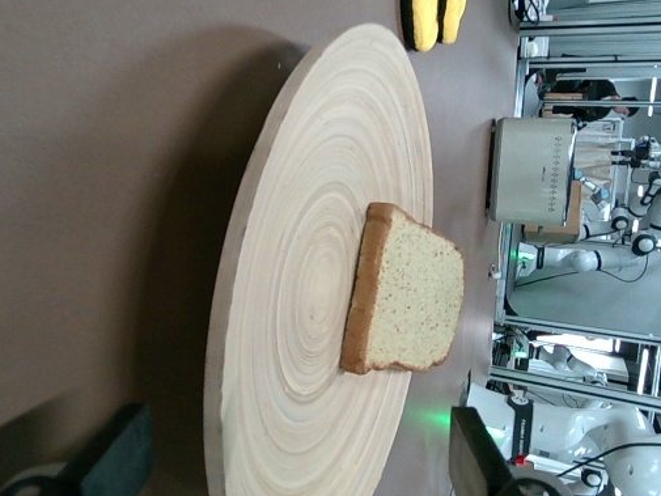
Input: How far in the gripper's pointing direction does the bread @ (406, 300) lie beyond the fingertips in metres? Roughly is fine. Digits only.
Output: 0.21
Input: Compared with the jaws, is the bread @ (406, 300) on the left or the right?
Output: right
